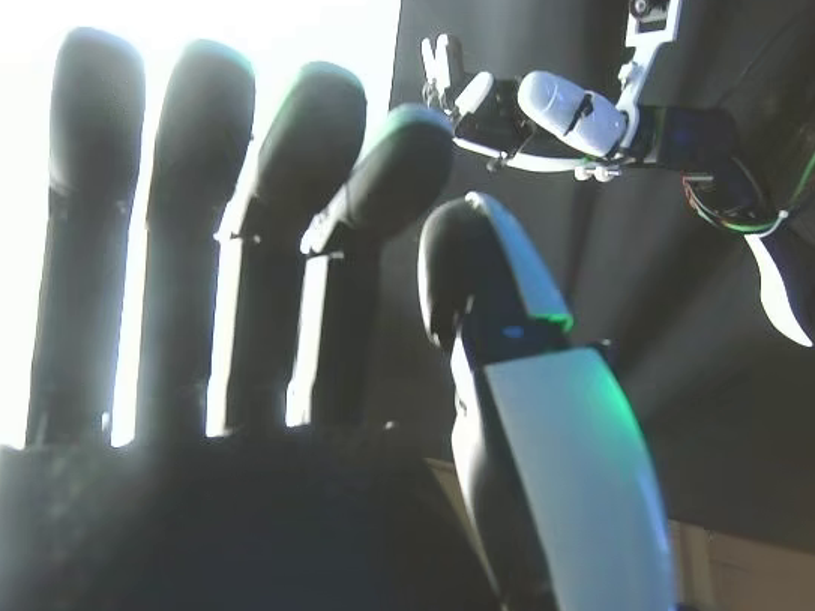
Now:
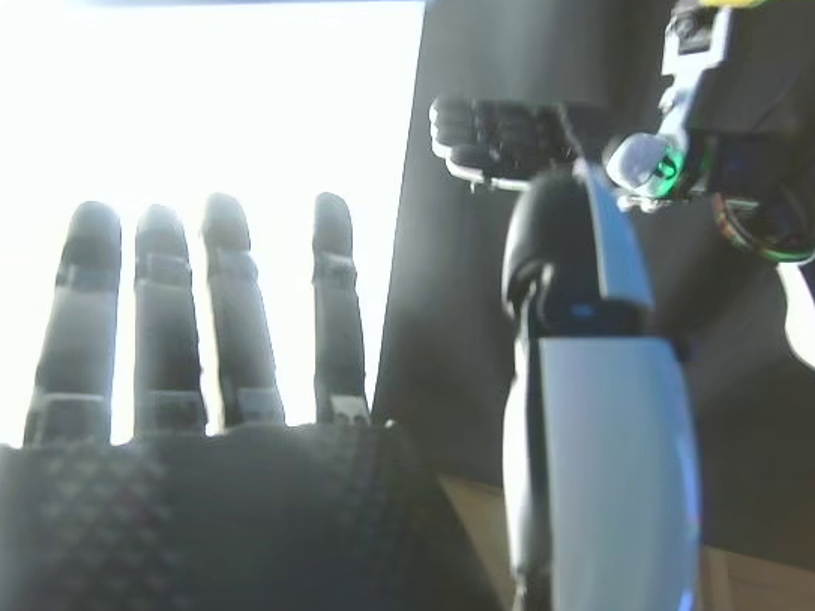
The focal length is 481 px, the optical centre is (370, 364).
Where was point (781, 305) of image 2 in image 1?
[755, 278]
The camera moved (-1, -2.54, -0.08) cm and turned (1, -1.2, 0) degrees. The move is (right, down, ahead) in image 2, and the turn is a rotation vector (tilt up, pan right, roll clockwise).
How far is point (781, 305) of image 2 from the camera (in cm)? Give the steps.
In image 1: (755, 278)
Lens distortion: too large to triangulate
Estimated depth ≈ 69.2 cm
